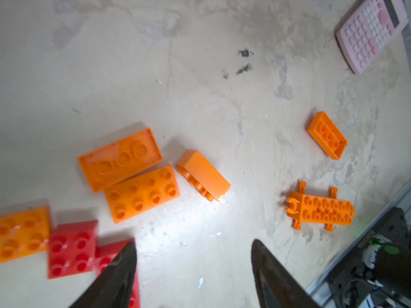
The distance separating the small red brick at (x=72, y=249) and the spot at pixel (x=1, y=297) is roughly 0.068 metres.
Between the small red brick at (x=72, y=249) and the spot at pixel (x=271, y=85), the greater distance from the camera belongs to the spot at pixel (x=271, y=85).
From the viewpoint of this photo, the spot at pixel (x=151, y=216) is 0.171 metres away.
The depth of the spot at pixel (x=63, y=295) is 0.144 metres.
Seen from the camera, the spot at pixel (x=1, y=297) lies at a depth of 0.128 metres.
Relative to the spot at pixel (x=115, y=237), the spot at pixel (x=316, y=225) is further back by 0.106 metres.
Looking through the camera, the spot at pixel (x=160, y=40) is about 0.169 metres away.
